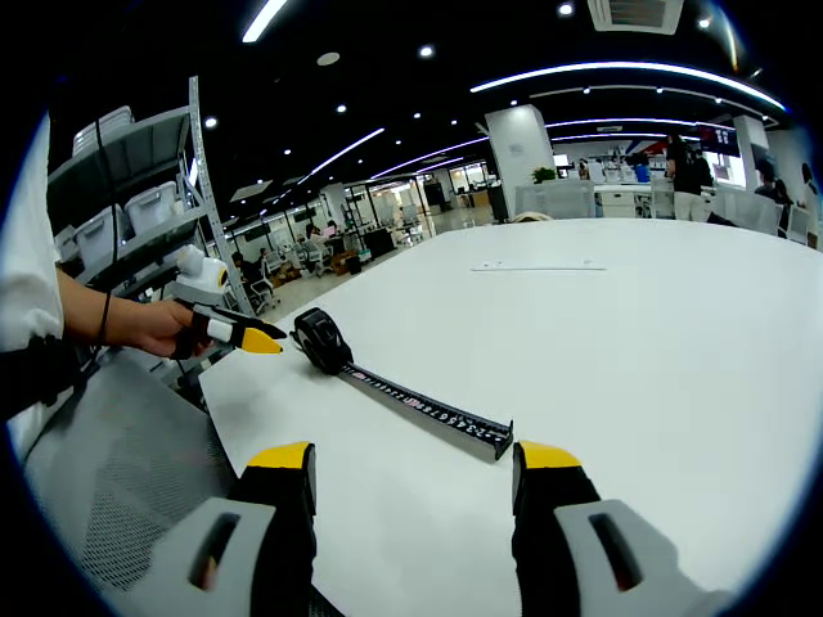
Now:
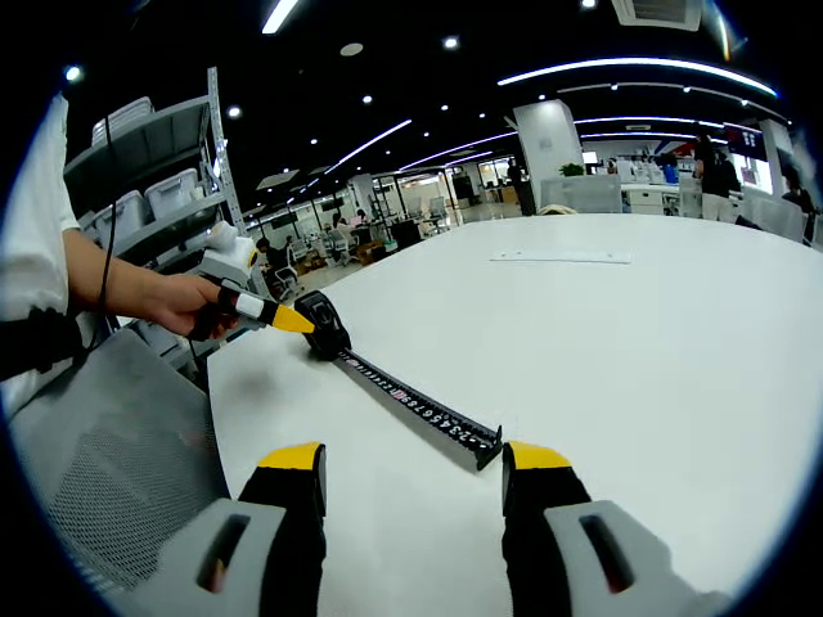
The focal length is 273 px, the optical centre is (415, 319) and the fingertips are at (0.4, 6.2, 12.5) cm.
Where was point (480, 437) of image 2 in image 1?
[494, 432]
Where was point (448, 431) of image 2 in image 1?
[465, 430]
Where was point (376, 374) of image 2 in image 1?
[385, 385]
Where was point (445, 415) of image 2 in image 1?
[460, 417]
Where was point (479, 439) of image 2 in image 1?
[494, 433]
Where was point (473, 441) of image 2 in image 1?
[489, 436]
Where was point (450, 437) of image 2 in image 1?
[468, 435]
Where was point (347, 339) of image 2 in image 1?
[349, 354]
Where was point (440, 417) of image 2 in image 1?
[455, 418]
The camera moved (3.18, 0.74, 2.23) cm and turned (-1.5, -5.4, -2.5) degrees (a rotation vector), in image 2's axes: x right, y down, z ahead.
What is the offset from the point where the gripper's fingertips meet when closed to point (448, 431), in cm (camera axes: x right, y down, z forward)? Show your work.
Match in image 1: (465, 430)
Lens distortion: small
Corrected for the turn = (465, 430) rotated by (1.5, 5.4, 2.5) degrees = (487, 427)
Disparity in x = 487 - 448 = 39 px
Pixels from centre = 487 - 415 = 72 px
Depth = (focal length * move right - pixels from centre * move ahead) / disparity = (273 * 3.18 - 72 * 2.23) / 39 = (868.14 - 160.56) / 39 = 707.58 / 39 = 18.1 cm
Right of the camera ≈ 2.3 cm
Down from the camera ≈ 7.9 cm
From the fingertips = (right, down, depth) - fingertips = (2.3, 7.9, 18.1) - (0.4, 6.2, 12.5) = (1.9, 1.7, 5.6) cm
Would closing now pinch that exact spot? no
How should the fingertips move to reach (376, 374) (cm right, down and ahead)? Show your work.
Match in image 1: (385, 385)
Lens distortion: small
Corrected for the turn = (385, 385) rotated by (1.5, 5.4, 2.5) degrees = (408, 376)
Disparity in x = 408 - 376 = 32 px
Pixels from centre = 408 - 415 = -7 px
Depth = (focal length * move right - pixels from centre * move ahead) / disparity = (273 * 3.18 - (-7) * 2.23) / 32 = (868.14 - (-15.61)) / 32 = 883.75 / 32 = 27.6 cm
Right of the camera ≈ -4.0 cm
Down from the camera ≈ 5.7 cm
From the fingertips = (right, down, depth) - fingertips = (-4.0, 5.7, 27.6) - (0.4, 6.2, 12.5) = (-4.4, -0.5, 15.1) cm
Would closing now pinch that exact spot? no
